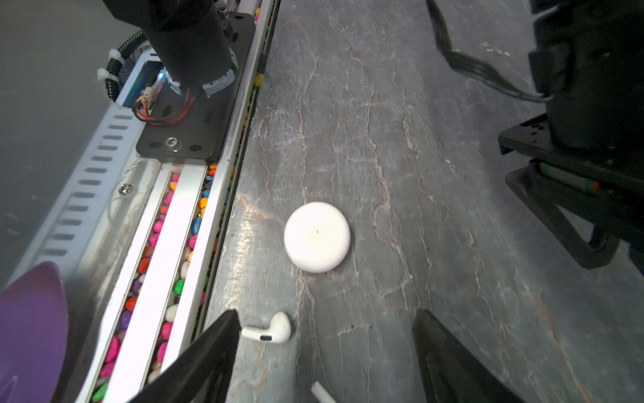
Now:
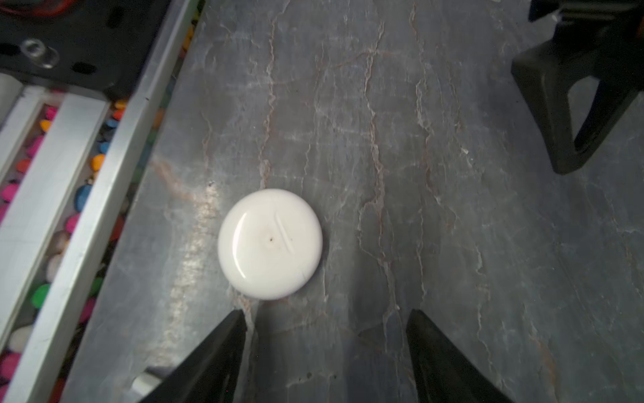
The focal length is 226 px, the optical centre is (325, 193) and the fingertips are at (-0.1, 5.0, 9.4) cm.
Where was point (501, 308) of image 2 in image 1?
[495, 272]
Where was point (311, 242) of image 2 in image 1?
[342, 232]
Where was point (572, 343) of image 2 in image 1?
[563, 296]
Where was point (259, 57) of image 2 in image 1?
[293, 123]
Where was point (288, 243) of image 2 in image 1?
[328, 233]
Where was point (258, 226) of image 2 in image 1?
[307, 225]
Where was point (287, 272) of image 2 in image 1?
[329, 253]
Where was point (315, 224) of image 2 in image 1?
[344, 222]
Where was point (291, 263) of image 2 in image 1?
[331, 246]
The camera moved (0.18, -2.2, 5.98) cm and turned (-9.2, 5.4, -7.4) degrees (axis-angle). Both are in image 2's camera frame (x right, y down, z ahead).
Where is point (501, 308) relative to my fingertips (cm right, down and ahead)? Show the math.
Same point in image 1: (495, 272)
Lens distortion: small
With the camera's turn undone = (495, 272) rotated by (9.2, -5.4, 7.4) degrees = (449, 247)
Parallax in y = 247 - 308 = -61 px
Pixels from centre = 247 - 193 = 54 px
Depth = (focal length * move down - pixels from centre * move ahead) / parallax = (226 * (-2.2) - 54 * 5.98) / (-61) = (-497.2 - 322.92) / (-61) = -820.12 / (-61) = 13.4 cm
Right of the camera: about 10.4 cm
Down from the camera: about 6.4 cm
From the fingertips = (right, down, depth) - fingertips = (10.4, 6.4, 13.4) - (-0.1, 5.0, 9.4) = (10.5, 1.4, 4.0) cm
Between the fingers? no
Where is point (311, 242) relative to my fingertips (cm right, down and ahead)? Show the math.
Same point in image 1: (342, 232)
Lens distortion: small
With the camera's turn undone = (342, 232) rotated by (9.2, -5.4, 7.4) degrees = (318, 196)
Parallax in y = 196 - 242 = -46 px
Pixels from centre = 196 - 193 = 3 px
Depth = (focal length * move down - pixels from centre * move ahead) / parallax = (226 * (-2.2) - 3 * 5.98) / (-46) = (-497.2 - 17.94) / (-46) = -515.14 / (-46) = 11.2 cm
Right of the camera = (x - centre x) * depth / focal length = (311 - 325) * 11.2 / 226 = -0.7 cm
Down from the camera = (y - centre y) * depth / focal length = (242 - 193) * 11.2 / 226 = 2.4 cm
From the fingertips = (right, down, depth) - fingertips = (-0.7, 2.4, 11.2) - (-0.1, 5.0, 9.4) = (-0.6, -2.6, 1.8) cm
Between the fingers? no
